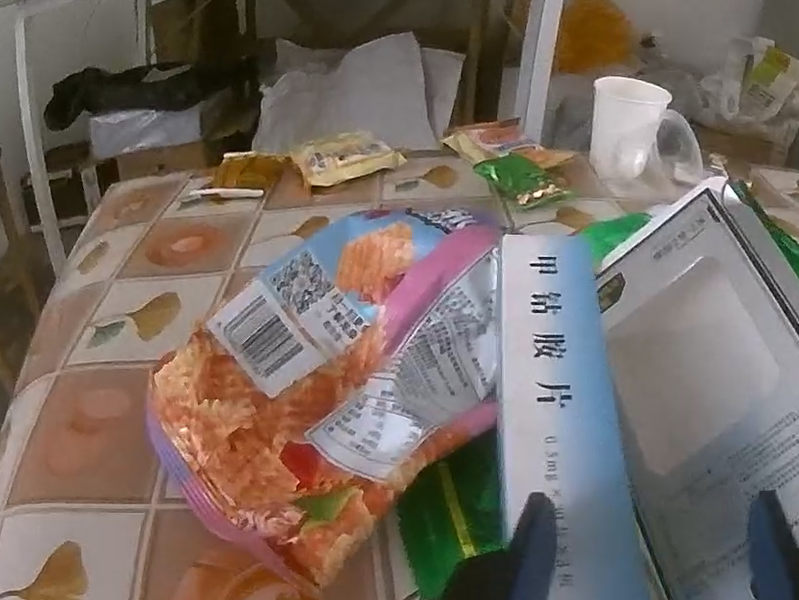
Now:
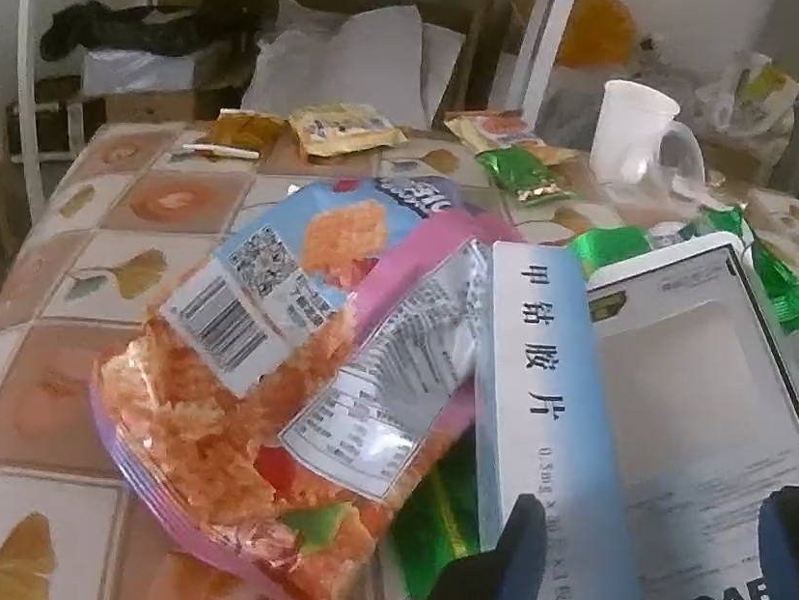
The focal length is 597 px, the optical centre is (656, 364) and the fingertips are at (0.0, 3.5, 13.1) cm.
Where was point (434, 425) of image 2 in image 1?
[450, 419]
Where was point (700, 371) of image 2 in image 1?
[701, 339]
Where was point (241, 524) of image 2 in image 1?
[260, 508]
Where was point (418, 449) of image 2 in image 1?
[426, 436]
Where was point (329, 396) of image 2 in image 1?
[358, 400]
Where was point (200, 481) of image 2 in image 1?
[229, 471]
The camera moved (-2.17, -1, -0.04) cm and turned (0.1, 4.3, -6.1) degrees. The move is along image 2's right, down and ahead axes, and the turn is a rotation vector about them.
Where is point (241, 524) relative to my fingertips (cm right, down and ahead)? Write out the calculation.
Match in image 1: (260, 508)
Lens distortion: too large to triangulate
Estimated depth ≈ 14.6 cm
Right of the camera ≈ -12.8 cm
Down from the camera ≈ 4.9 cm
Offset = (right, down, depth) − fingertips = (-12.8, 4.9, 14.6) − (0.0, 3.5, 13.1) = (-12.8, 1.4, 1.5) cm
Between the fingers? no
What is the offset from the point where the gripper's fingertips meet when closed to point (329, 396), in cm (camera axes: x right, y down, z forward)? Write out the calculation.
Match in image 1: (358, 400)
Lens distortion: too large to triangulate
Estimated depth ≈ 18.3 cm
Right of the camera ≈ -11.3 cm
Down from the camera ≈ 1.1 cm
Offset = (right, down, depth) − fingertips = (-11.3, 1.1, 18.3) − (0.0, 3.5, 13.1) = (-11.3, -2.4, 5.2) cm
Between the fingers? no
